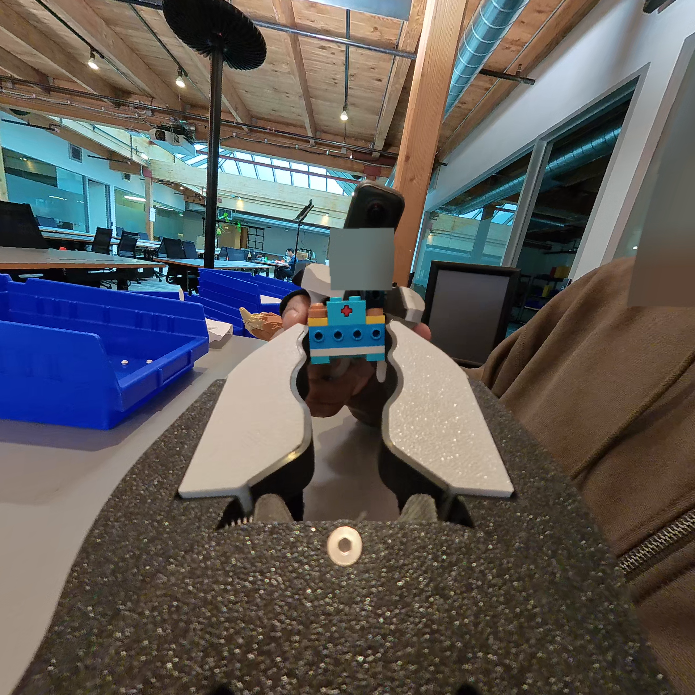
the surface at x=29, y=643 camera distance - 13.9 centimeters
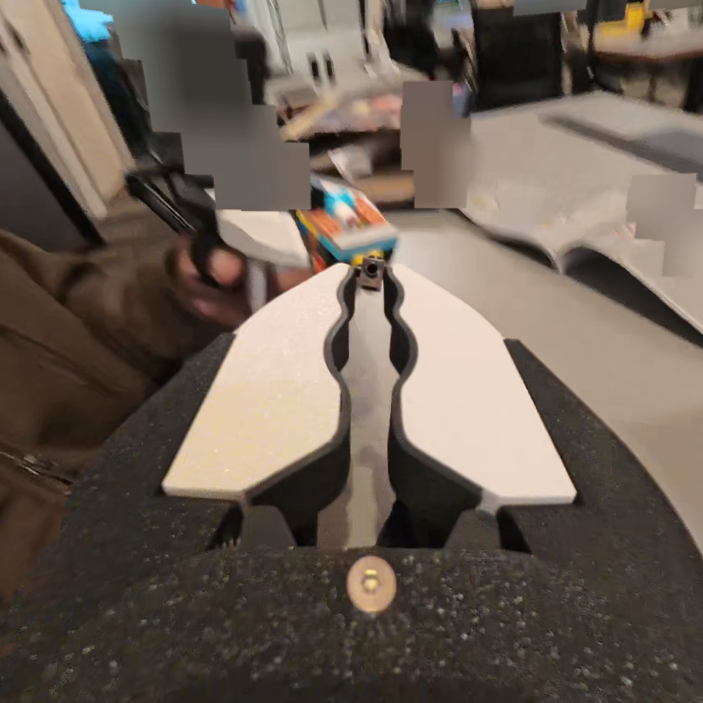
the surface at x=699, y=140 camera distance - 52.0 centimeters
